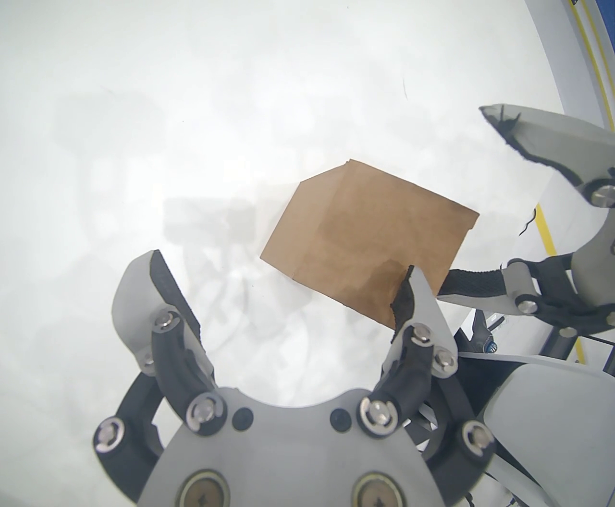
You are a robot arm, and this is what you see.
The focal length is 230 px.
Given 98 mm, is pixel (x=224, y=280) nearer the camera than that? No
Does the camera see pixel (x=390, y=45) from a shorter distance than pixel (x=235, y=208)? No
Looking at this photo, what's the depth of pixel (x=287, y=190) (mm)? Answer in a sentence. In this image, the depth of pixel (x=287, y=190) is roughly 207 mm.
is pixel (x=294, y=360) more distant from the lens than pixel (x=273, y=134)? Yes
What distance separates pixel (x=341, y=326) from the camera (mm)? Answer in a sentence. The camera's distance to pixel (x=341, y=326) comes out to 250 mm.
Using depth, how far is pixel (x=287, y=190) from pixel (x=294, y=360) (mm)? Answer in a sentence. distance from pixel (x=287, y=190) to pixel (x=294, y=360) is roughly 168 mm
